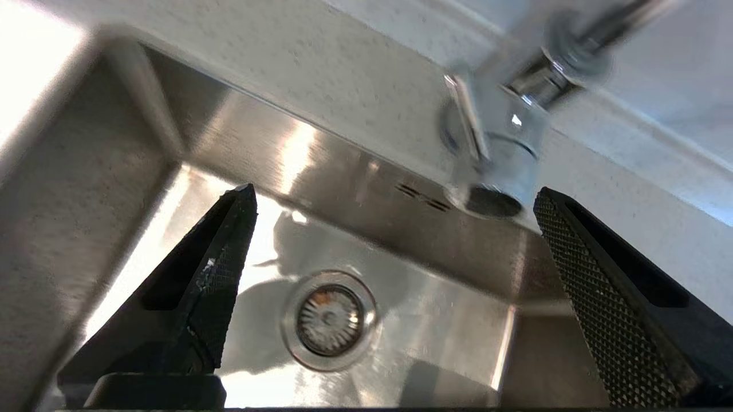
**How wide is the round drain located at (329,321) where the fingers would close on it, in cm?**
It's about 11.0 centimeters across.

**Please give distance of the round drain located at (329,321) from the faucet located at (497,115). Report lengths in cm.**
It comes to 32.8 centimeters.

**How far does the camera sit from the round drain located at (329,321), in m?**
0.452 meters, roughly.

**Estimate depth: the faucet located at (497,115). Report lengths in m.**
It's roughly 0.210 meters from the lens.

